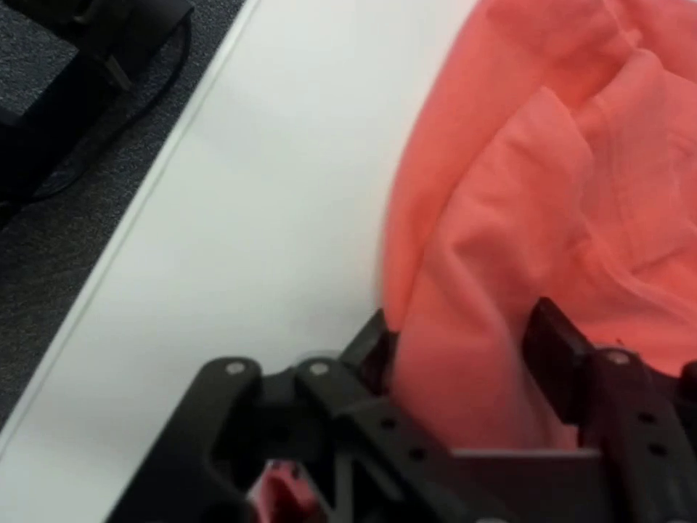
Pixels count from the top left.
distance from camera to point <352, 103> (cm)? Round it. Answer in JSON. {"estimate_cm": 16}
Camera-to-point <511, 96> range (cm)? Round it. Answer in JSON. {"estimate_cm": 16}
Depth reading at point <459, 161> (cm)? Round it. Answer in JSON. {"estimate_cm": 15}
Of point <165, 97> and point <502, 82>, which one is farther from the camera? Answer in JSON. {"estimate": "point <165, 97>"}
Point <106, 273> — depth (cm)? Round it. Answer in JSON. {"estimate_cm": 15}
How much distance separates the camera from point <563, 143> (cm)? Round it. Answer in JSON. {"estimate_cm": 15}
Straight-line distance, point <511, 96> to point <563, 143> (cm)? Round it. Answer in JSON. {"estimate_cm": 2}
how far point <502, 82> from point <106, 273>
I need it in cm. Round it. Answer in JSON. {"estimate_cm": 12}
